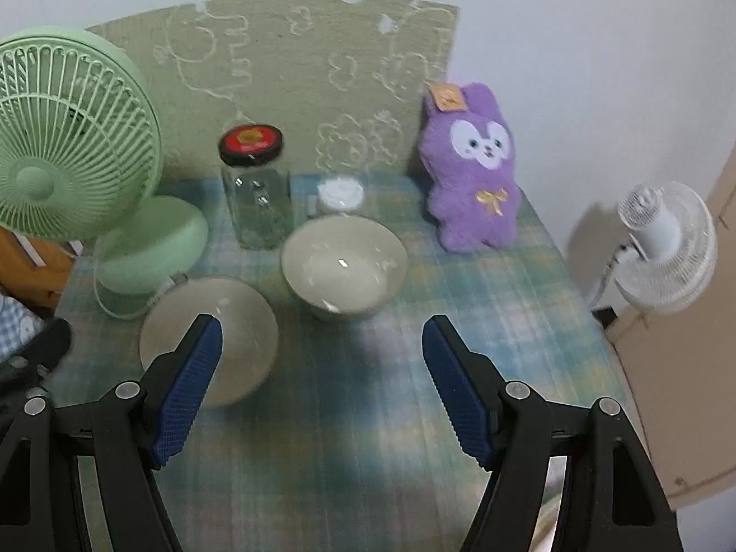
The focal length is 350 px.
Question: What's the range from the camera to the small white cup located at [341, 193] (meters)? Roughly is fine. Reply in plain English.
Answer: In camera coordinates, the small white cup located at [341, 193] has a depth of 0.39 meters.

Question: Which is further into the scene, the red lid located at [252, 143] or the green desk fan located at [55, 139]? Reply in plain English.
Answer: Of the red lid located at [252, 143] and the green desk fan located at [55, 139], the one sitting further away is the red lid.

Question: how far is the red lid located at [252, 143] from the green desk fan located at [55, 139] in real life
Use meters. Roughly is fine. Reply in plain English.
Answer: In the real scene, the green desk fan located at [55, 139] and the red lid located at [252, 143] are separated by 0.20 meters, point to point.

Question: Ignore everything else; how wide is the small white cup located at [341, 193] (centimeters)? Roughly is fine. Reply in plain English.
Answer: For the small white cup located at [341, 193], the width is 5 centimeters.

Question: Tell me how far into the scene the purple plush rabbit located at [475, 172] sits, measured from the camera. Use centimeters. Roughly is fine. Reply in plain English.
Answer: The camera sees the purple plush rabbit located at [475, 172] at a depth of 38 centimeters.

